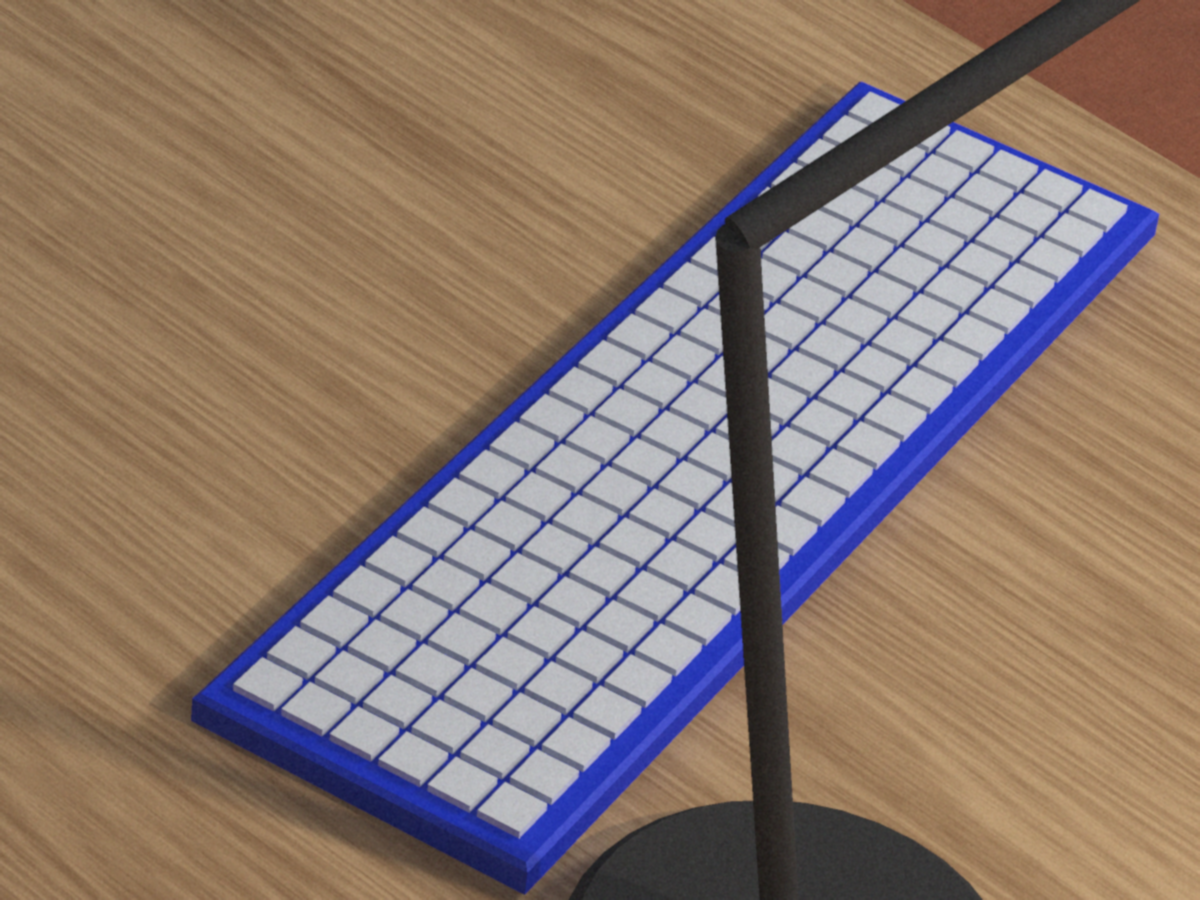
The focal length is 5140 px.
From this vantage point, how far off is the keyboard located at column 621, row 500?
Options: 1.75 m | 3.32 m
1.75 m
need distance the keyboard located at column 621, row 500 to the point at column 1027, row 264
Options: 0.14 m | 0.21 m
0.21 m
Can you measure the point at column 1009, row 155 to the point at column 134, row 630?
Options: 0.41 m | 0.70 m
0.41 m
Depth to the point at column 134, row 630, please.
Options: 1.71 m | 0.82 m
1.71 m
How far away from the viewer does the point at column 1027, row 264 sit?
Options: 0.52 m | 1.23 m | 1.88 m | 0.80 m
1.88 m
Find the distance between the point at column 1009, row 155 and the camera.
Options: 1.92 m | 16.38 m | 3.93 m | 8.02 m
1.92 m
